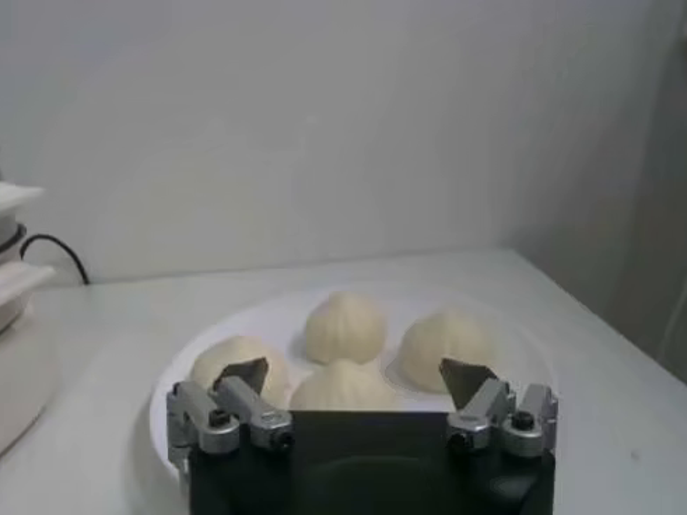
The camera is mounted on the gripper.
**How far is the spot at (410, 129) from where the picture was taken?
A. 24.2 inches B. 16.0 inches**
A

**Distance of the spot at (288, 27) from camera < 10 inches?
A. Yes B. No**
B

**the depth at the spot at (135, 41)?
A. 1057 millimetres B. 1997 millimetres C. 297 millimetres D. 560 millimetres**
D

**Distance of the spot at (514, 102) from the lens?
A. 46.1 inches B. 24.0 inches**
B

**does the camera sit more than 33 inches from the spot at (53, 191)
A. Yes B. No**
B

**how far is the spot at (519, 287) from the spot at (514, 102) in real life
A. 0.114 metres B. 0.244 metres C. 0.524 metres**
B

